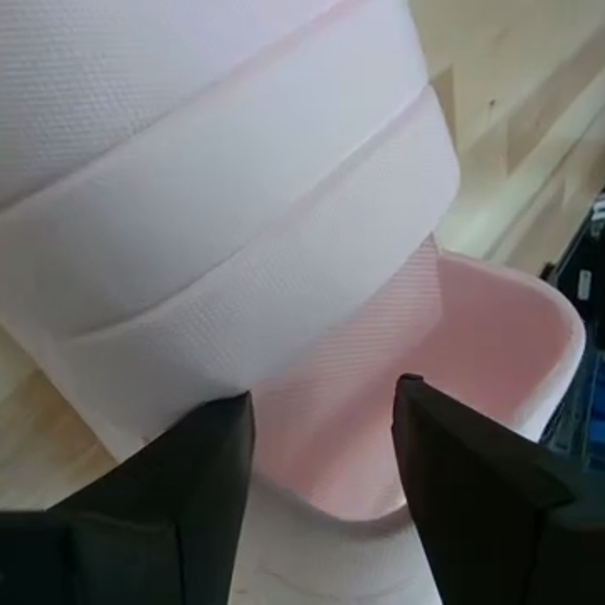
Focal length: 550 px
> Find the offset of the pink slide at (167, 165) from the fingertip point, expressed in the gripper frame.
Left by 2.4cm, then up by 4.8cm, then back by 1.3cm
